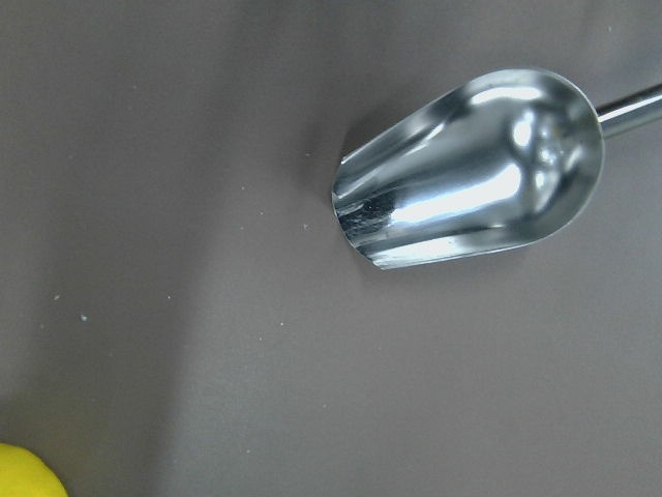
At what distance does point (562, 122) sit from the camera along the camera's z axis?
26.2 centimetres

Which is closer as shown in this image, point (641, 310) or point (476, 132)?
point (476, 132)

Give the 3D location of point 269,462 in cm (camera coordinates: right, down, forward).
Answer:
(-4.0, 13.8, 30.7)

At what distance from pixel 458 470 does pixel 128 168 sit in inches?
11.22

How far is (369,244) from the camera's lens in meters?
0.281

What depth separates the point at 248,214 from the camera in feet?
0.936

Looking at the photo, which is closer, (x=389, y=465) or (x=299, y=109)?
(x=299, y=109)

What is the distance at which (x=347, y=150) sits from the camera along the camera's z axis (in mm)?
286

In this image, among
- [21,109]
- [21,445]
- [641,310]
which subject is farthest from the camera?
[641,310]

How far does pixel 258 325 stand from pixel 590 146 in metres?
0.215

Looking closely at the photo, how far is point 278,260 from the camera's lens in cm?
29.1

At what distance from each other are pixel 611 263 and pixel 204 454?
0.290 m

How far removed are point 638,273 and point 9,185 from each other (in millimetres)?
392

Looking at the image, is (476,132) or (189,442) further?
(189,442)

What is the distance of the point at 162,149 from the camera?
27.6 cm

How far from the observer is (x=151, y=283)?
0.934 ft

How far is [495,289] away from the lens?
0.308 metres

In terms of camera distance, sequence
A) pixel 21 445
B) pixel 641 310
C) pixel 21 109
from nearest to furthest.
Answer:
pixel 21 109 < pixel 21 445 < pixel 641 310

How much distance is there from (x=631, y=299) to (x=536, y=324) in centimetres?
6.8

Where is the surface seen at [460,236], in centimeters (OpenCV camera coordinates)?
(7.4, -0.6, 27.5)

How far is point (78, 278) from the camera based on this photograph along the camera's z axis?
11.03 inches

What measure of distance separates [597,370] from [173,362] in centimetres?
27.8

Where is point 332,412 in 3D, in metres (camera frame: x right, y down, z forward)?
(0.000, 0.106, 0.307)
